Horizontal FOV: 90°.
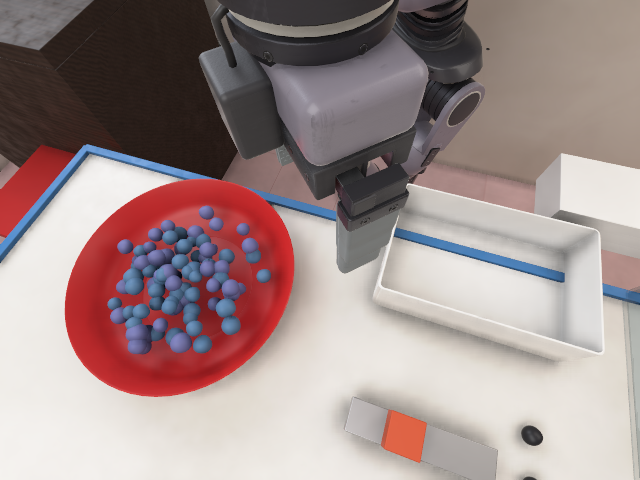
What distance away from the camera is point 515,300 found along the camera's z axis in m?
0.601

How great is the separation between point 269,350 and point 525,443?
440mm

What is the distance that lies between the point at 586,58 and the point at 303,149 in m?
1.398

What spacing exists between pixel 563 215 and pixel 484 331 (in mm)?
272

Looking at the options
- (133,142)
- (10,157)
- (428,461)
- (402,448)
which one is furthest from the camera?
(10,157)

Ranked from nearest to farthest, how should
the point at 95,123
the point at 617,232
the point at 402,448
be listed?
the point at 402,448 < the point at 617,232 < the point at 95,123

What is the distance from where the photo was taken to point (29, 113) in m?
1.030

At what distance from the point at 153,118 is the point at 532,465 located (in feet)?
4.425

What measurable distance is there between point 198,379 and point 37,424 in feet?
0.988

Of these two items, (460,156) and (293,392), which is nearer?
(293,392)

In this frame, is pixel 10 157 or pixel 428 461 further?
pixel 10 157

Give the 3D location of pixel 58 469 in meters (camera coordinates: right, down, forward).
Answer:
(-0.420, 0.368, 0.515)

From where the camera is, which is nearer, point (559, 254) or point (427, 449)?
point (427, 449)

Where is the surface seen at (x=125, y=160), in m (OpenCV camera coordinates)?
(-0.472, -0.193, 0.778)

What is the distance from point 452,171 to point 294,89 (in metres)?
1.712

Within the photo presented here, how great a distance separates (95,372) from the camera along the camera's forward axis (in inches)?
19.58

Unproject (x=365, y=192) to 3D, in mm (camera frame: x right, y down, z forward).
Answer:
(19, -20, 132)

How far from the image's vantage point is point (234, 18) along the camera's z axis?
10.9 cm

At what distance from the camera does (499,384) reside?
1.788 ft

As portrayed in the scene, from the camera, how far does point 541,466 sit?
493mm

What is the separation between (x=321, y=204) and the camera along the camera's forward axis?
62.50 inches

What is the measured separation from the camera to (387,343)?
58.1cm

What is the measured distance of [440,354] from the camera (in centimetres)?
56.9
